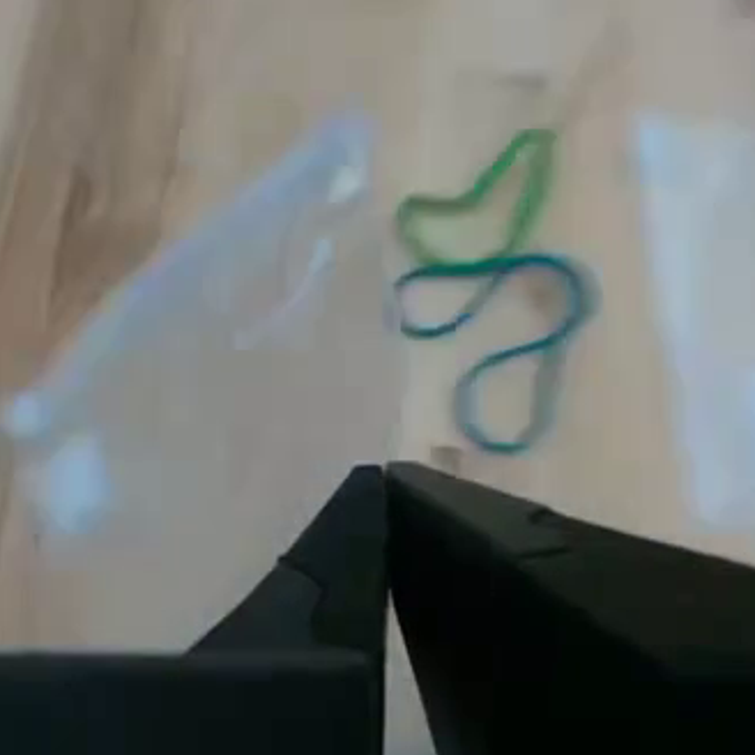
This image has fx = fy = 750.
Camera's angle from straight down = 20°
